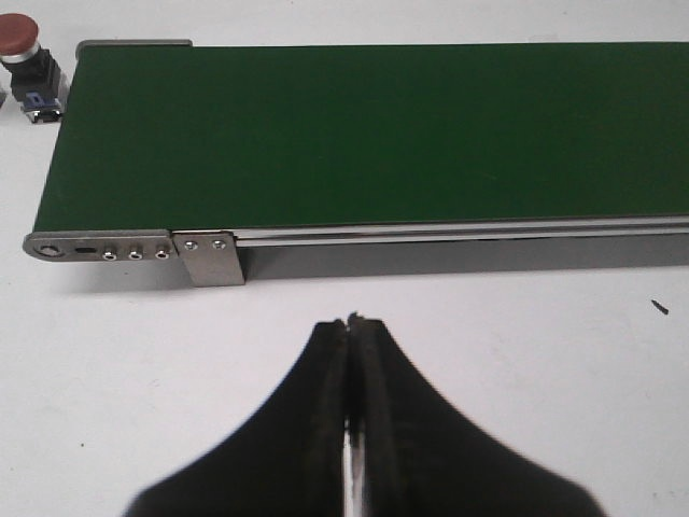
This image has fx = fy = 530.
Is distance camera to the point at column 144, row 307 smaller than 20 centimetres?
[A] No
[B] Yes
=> A
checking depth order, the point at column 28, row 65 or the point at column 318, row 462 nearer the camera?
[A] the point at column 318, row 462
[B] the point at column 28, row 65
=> A
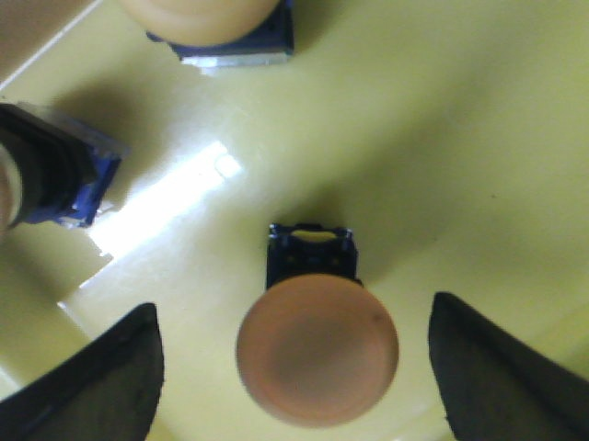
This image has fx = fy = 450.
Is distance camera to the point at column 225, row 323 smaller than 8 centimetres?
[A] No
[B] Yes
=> A
